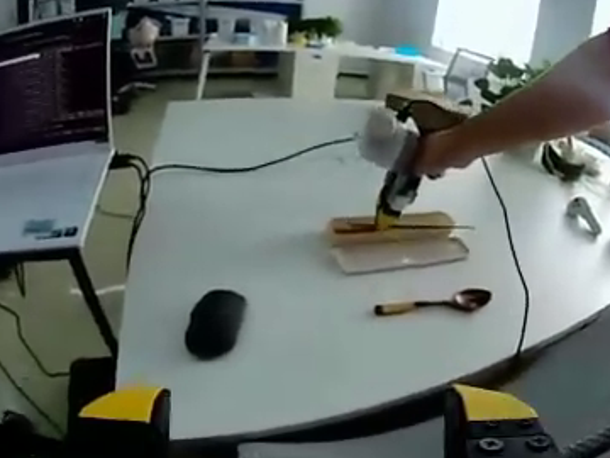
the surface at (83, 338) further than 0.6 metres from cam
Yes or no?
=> Yes.
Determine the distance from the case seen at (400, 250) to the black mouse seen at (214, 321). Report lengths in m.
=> 0.329 metres.
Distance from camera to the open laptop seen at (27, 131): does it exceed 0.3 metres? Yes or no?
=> Yes.
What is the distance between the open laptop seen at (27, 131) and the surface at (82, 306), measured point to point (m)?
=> 1.250 metres.
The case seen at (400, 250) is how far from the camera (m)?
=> 0.578 metres.
